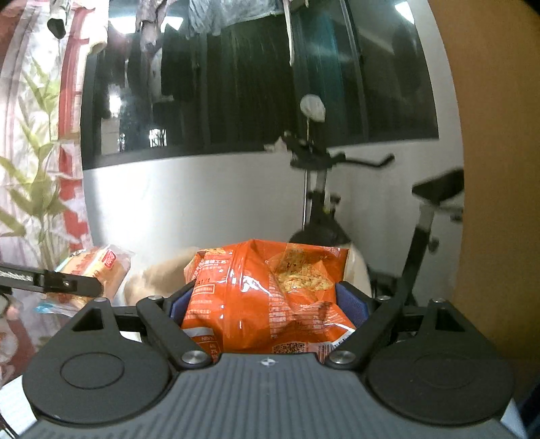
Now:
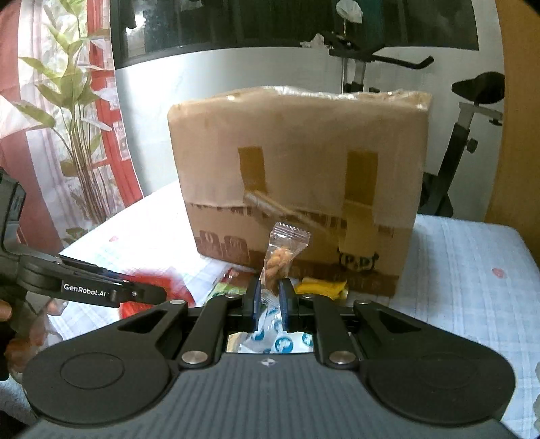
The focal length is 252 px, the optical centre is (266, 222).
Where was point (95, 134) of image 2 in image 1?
[63, 247]
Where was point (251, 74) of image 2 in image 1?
[216, 183]
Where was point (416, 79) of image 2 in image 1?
[377, 178]
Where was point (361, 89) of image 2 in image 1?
[323, 198]
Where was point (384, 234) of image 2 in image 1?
hidden
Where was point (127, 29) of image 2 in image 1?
[100, 125]
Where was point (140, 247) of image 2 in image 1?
hidden
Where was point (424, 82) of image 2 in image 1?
[384, 180]
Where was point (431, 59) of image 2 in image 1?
[391, 157]
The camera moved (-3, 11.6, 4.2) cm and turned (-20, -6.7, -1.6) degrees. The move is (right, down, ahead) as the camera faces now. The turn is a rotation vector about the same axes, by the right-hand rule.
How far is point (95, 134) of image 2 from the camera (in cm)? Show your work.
Match in image 1: (63, 247)
Lens distortion: too large to triangulate
Estimated depth ≈ 62.8 cm
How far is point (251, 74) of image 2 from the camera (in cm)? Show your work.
Match in image 1: (216, 183)
Lens distortion: too large to triangulate
Estimated depth ≈ 117.9 cm
